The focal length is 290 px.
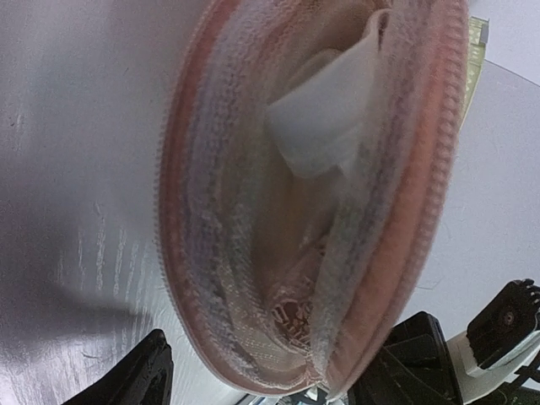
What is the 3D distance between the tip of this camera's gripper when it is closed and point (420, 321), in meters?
0.14

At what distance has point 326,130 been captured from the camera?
0.06 m

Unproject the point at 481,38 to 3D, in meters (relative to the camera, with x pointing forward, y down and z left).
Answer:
(0.311, -0.249, -0.340)

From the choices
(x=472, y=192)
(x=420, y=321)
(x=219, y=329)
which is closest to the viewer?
(x=219, y=329)

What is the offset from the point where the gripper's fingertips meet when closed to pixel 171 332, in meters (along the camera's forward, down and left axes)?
(0.015, 0.004, 0.037)

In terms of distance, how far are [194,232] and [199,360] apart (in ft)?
0.41

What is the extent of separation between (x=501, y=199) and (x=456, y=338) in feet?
2.00

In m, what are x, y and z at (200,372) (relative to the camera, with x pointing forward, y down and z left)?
(0.158, 0.111, 0.040)

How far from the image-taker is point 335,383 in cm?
7.2

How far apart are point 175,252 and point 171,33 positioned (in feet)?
0.16

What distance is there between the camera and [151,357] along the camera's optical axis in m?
0.08

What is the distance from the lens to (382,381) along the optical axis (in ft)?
0.22

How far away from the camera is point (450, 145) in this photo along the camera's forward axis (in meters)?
0.04

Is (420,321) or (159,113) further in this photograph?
(420,321)

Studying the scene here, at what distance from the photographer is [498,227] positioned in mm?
543

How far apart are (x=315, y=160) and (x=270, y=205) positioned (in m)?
0.01

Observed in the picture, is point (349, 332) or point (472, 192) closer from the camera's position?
point (349, 332)

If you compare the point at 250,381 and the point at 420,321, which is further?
the point at 420,321

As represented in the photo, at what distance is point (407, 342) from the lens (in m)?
0.15

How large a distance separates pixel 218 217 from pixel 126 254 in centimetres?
3.1

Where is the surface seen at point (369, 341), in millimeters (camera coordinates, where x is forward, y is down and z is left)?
(60, 34, -25)

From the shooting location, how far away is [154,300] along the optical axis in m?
0.09

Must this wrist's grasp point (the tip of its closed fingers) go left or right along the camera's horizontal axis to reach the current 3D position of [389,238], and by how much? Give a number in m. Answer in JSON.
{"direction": "right", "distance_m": 0.026}

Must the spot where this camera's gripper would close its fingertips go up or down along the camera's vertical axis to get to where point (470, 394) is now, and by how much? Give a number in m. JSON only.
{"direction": "down", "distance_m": 0.076}

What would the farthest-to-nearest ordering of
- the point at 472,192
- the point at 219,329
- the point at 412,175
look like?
the point at 472,192, the point at 219,329, the point at 412,175

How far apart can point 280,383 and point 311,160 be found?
76mm

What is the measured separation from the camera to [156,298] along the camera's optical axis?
91 millimetres
